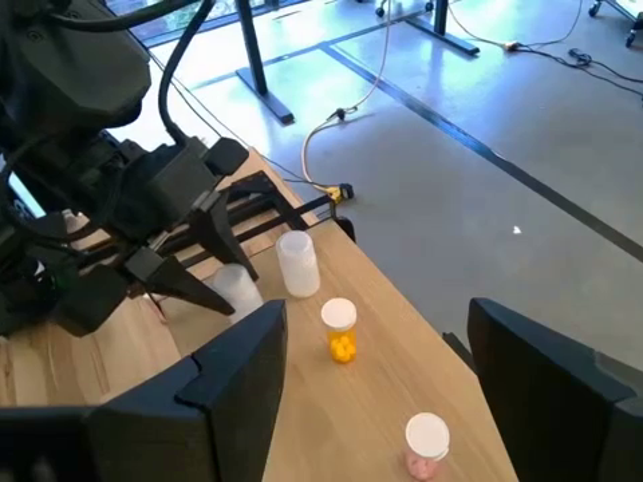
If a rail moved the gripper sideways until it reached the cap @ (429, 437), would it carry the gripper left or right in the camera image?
right
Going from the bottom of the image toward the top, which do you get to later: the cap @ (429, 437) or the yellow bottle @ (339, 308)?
the yellow bottle
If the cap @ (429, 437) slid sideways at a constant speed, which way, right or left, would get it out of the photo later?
left
